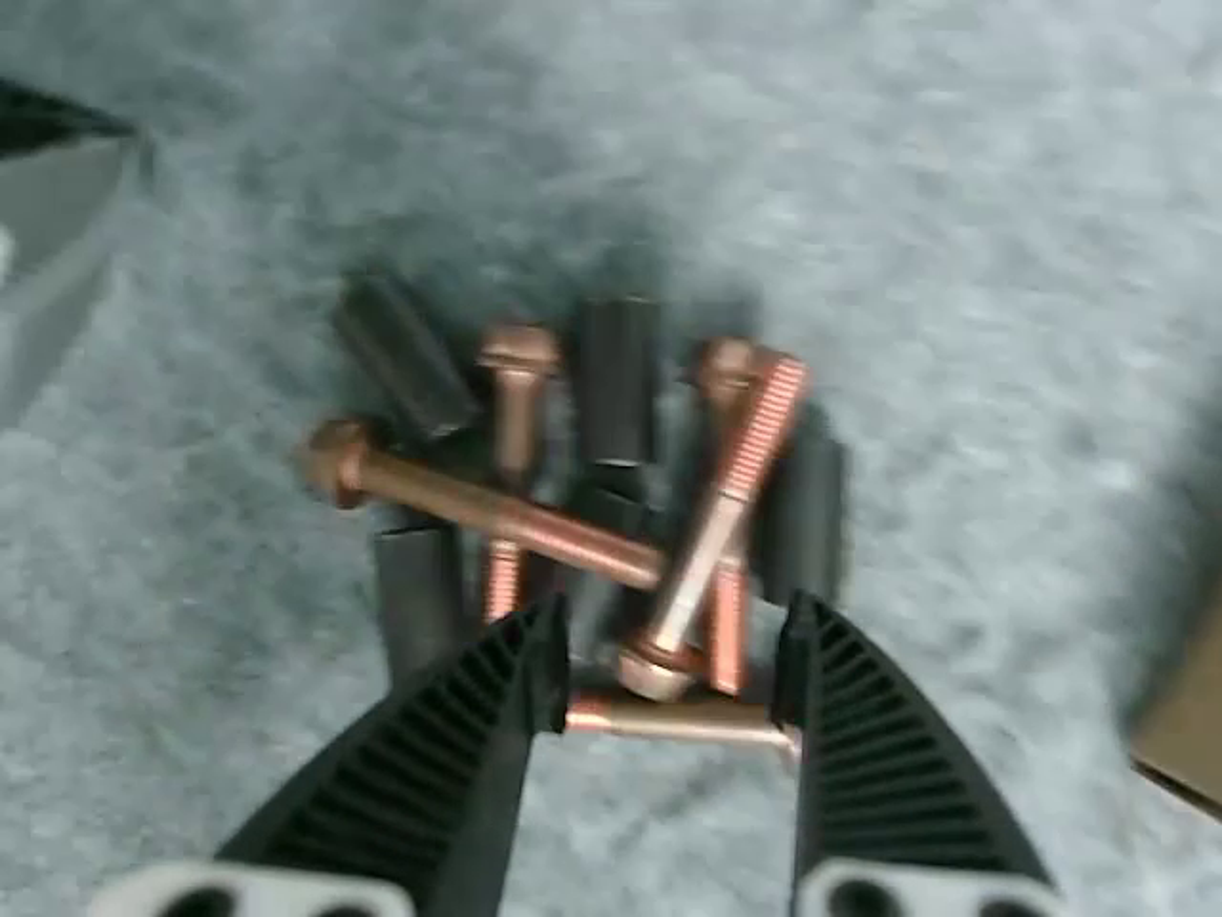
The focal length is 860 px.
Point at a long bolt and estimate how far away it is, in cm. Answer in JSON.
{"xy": [655, 673], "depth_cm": 17.4}
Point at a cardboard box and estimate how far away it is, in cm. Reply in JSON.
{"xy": [1177, 740], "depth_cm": 17.5}
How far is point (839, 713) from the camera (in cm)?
10.0
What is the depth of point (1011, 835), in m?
0.080
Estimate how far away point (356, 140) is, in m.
0.184
